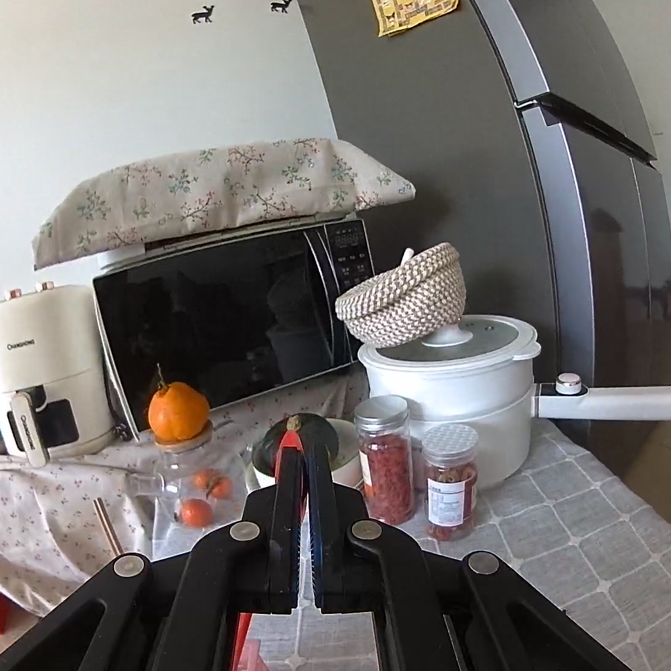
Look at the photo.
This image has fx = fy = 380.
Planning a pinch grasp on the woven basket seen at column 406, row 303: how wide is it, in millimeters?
About 84 mm

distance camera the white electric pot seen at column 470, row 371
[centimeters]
About 35.7 cm

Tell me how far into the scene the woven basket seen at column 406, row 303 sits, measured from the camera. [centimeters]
About 41.0 cm

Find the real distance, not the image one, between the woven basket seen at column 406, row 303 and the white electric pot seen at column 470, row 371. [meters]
About 0.107 m

